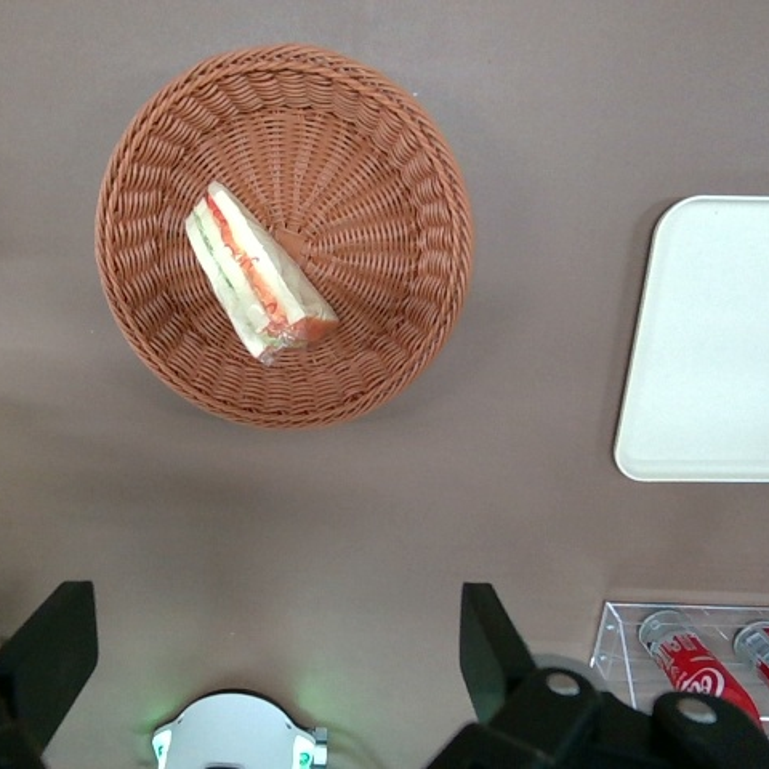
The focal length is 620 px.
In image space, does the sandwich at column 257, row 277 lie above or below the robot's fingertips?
The sandwich at column 257, row 277 appears above the robot's fingertips in the image.
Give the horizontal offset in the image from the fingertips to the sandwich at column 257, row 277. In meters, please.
It's 0.04 meters left.
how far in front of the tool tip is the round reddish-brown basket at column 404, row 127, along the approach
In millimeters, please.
328 millimeters forward.
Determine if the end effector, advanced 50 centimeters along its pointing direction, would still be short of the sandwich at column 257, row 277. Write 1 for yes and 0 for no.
0
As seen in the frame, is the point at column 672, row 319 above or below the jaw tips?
The point at column 672, row 319 appears above the jaw tips in the frame.
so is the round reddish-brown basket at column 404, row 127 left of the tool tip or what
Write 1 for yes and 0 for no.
0
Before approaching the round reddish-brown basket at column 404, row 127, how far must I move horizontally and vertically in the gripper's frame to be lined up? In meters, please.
It's 0.07 meters right and 0.20 meters up in the gripper's frame.
